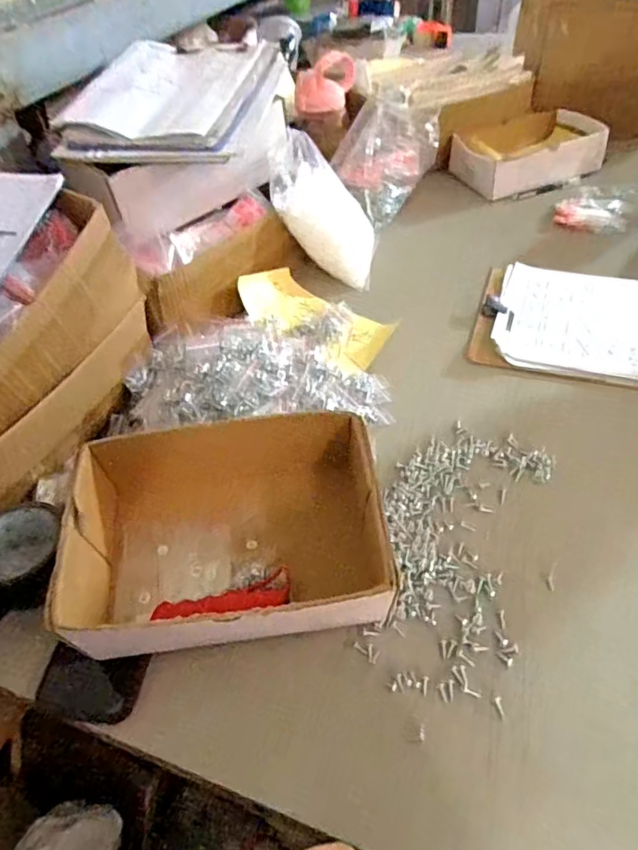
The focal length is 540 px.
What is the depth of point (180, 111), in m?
0.736
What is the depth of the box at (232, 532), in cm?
46.7
